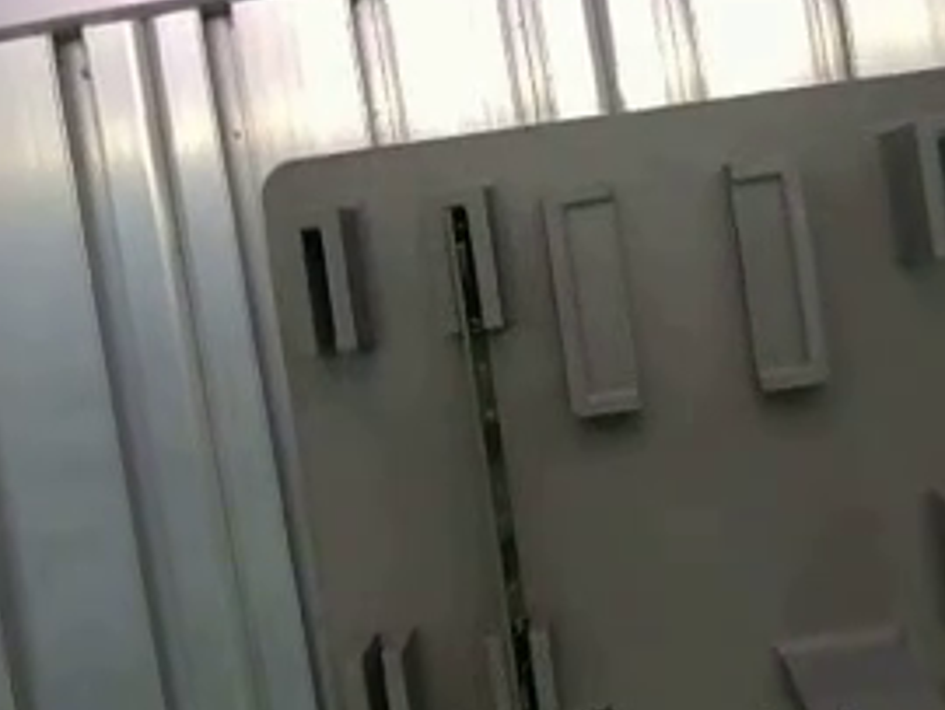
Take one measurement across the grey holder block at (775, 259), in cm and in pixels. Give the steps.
True span: about 5.7 cm
Opposite edges: (761, 164), (796, 389)
Span in pixels = sqrt((796 - 761)^2 + (389 - 164)^2) = 228 px
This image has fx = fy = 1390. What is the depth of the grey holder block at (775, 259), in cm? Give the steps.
Depth = focal length * true span / span in pixels = 1390 * 5.7 / 228 = 34.8 cm
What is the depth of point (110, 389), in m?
0.366
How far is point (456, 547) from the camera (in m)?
0.357
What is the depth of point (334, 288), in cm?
33.6
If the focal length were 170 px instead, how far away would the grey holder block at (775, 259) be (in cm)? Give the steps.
Depth = focal length * true span / span in pixels = 170 * 5.7 / 228 = 4.2 cm
